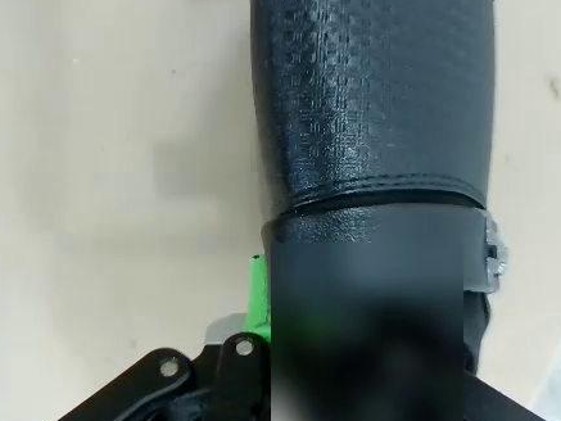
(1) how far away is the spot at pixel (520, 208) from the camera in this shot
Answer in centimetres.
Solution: 24.2 centimeters
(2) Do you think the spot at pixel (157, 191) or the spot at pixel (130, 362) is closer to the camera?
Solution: the spot at pixel (157, 191)
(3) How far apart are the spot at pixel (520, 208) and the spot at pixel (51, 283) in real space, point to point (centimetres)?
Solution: 27.2 centimeters
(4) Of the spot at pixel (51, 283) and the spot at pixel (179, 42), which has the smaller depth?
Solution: the spot at pixel (179, 42)
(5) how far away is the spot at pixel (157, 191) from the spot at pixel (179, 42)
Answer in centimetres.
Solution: 7.4 centimeters
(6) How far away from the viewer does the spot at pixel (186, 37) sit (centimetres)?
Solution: 19.3 centimeters
